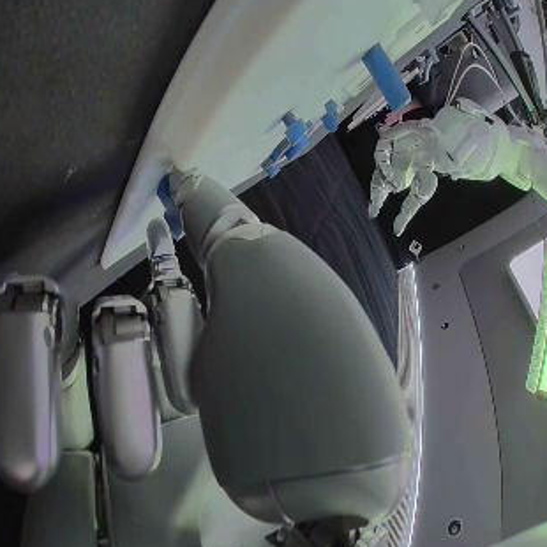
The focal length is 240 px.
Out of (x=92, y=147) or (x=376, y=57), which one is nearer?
(x=92, y=147)

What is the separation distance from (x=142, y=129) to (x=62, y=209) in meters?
0.041

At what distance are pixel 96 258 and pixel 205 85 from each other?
129 mm

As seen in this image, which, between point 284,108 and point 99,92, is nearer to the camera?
point 99,92

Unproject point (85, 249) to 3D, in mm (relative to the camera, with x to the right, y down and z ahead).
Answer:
(-108, -11, 109)

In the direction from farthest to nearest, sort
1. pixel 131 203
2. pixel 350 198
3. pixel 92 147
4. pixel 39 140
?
1. pixel 350 198
2. pixel 131 203
3. pixel 92 147
4. pixel 39 140

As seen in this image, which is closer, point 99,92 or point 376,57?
point 99,92

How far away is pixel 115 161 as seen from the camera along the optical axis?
76 mm

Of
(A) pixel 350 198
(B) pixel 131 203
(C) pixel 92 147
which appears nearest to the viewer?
(C) pixel 92 147

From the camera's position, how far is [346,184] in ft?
7.678

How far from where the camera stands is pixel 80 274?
5.09 inches

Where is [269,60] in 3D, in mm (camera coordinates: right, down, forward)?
(1, -52, 62)

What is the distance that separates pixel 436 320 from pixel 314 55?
8.554 ft

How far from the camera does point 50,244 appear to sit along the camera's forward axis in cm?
7.5

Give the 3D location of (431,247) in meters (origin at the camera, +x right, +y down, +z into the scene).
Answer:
(2.087, -0.258, 2.821)

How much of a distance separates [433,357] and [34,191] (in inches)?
94.67

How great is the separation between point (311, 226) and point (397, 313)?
1.696m

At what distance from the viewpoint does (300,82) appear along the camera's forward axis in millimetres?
101

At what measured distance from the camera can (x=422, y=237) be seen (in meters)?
2.808

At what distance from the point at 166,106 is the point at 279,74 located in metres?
0.042

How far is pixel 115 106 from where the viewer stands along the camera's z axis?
0.055m

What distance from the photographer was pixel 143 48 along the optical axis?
47 mm

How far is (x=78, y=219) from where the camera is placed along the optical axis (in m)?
0.082
